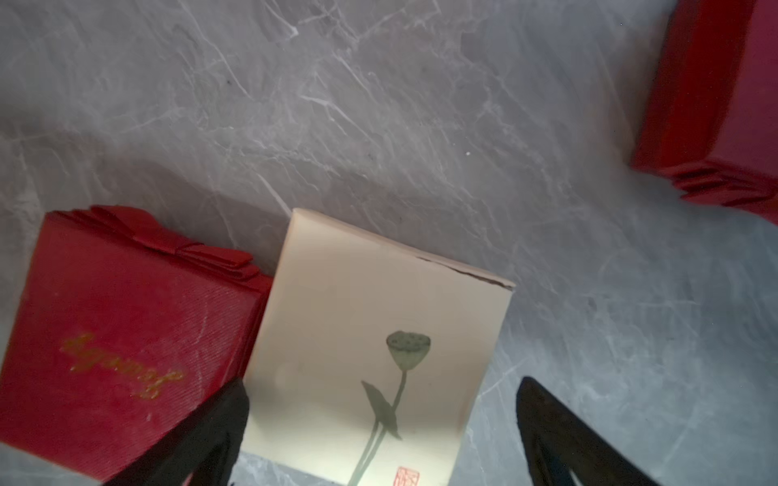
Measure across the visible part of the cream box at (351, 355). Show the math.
Physical span ≈ 8.5 cm
Opposite edges: (261, 326), (476, 397)
Apparent span = √((476 − 261)² + (397 − 326)²) = 226 px
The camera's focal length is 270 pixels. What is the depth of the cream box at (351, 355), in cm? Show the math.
Depth = focal length × physical span / apparent span = 270 × 8.5 / 226 = 10.2 cm
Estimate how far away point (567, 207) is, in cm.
13.8
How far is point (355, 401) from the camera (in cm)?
10.2
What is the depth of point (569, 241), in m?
0.139
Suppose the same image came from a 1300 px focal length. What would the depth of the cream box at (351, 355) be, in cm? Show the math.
Depth = focal length × physical span / apparent span = 1300 × 8.5 / 226 = 48.9 cm
